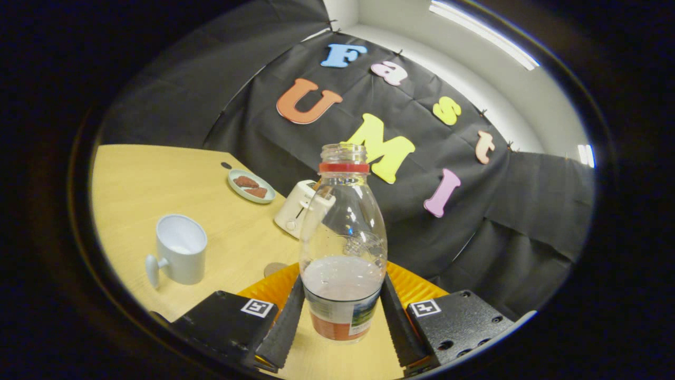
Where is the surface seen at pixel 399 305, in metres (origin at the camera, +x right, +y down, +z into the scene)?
(0.032, 0.071, 0.075)

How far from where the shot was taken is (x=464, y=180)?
0.875 metres

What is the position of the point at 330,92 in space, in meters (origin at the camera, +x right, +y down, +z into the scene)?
(-0.070, -0.669, 0.805)

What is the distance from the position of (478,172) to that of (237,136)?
152.4cm

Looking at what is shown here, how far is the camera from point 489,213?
0.854 metres

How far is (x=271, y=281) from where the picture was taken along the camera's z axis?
10.2 centimetres

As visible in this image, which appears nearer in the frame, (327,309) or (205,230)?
(327,309)

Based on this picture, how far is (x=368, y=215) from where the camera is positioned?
10.0 cm

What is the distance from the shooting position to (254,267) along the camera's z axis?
284 millimetres

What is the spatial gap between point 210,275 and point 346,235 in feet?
0.878

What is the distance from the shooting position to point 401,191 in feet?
2.819

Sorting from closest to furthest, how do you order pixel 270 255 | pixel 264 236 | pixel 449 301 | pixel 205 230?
pixel 449 301 < pixel 205 230 < pixel 270 255 < pixel 264 236

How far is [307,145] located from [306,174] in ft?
0.561

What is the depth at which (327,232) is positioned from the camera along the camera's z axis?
0.096 metres

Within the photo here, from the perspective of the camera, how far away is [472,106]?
864 mm

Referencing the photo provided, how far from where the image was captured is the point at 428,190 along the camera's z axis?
86.7 cm

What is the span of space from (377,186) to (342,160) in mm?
776

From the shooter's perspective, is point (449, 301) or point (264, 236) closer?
point (449, 301)

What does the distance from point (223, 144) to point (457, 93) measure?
1.669 meters

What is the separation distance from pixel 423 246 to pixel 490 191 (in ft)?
2.231

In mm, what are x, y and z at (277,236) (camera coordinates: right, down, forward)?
(-184, 128, 448)

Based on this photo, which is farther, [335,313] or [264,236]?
[264,236]

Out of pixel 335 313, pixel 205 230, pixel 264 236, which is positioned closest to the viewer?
pixel 335 313
